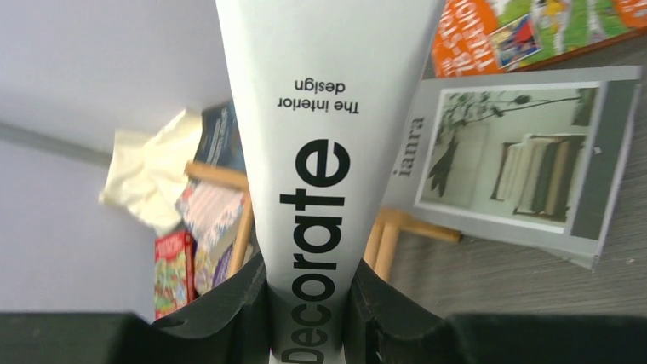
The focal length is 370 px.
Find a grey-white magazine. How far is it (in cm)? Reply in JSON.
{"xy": [508, 170], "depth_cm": 33.7}
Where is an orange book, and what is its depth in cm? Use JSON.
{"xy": [500, 36], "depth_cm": 36.7}
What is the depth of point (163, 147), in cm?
79.9
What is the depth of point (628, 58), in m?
0.320
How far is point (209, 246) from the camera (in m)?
0.604
